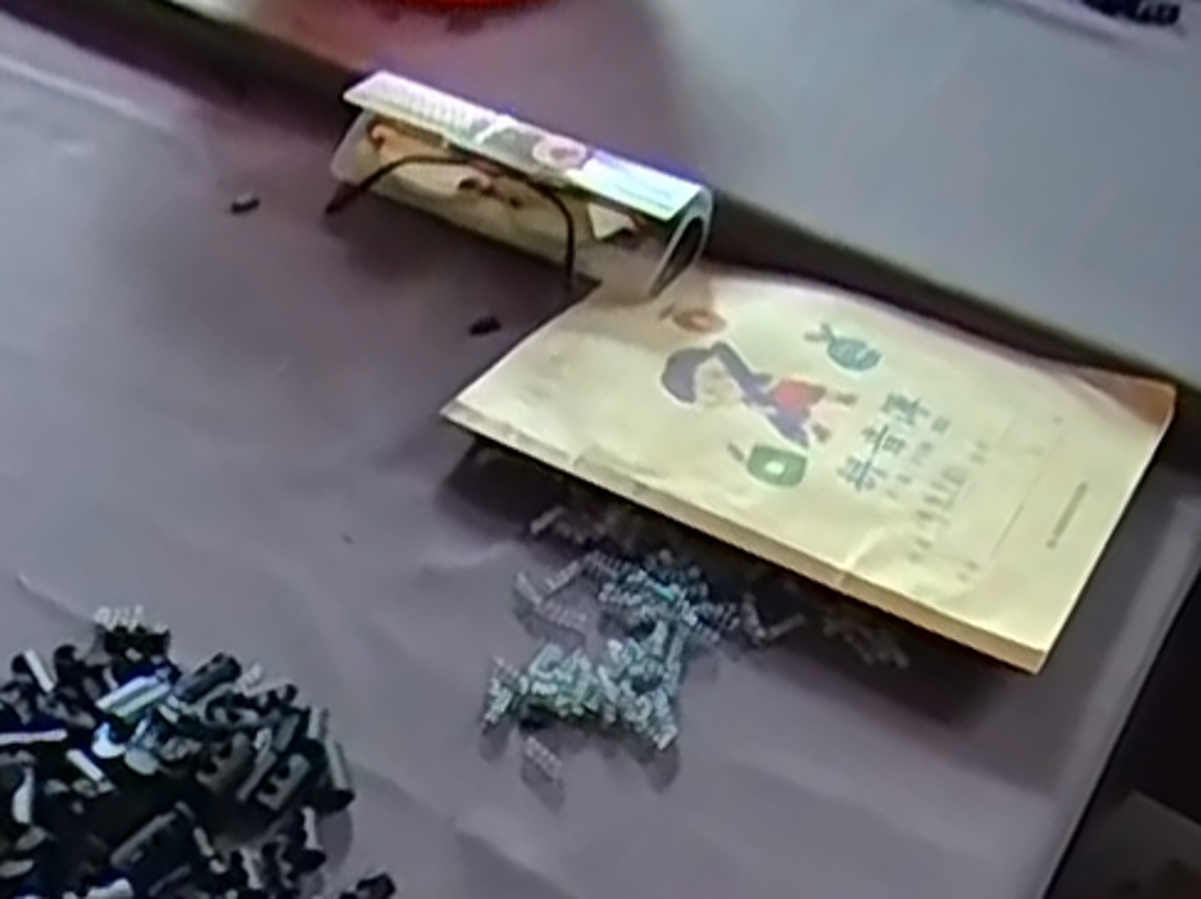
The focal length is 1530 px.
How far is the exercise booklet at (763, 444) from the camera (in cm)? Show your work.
Endpoints: (517, 342), (1088, 583)
Actual size: about 20.9 cm
Size in pixels = sqrt((1088 - 517)^2 + (583 - 342)^2) = 620 px
Depth = focal length * actual size / size in pixels = 1530 * 20.9 / 620 = 51.6 cm
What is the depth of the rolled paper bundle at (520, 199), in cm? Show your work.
Endpoints: (347, 129), (699, 254)
Actual size: about 14.4 cm
Size in pixels = sqrt((699 - 347)^2 + (254 - 129)^2) = 374 px
Depth = focal length * actual size / size in pixels = 1530 * 14.4 / 374 = 58.9 cm
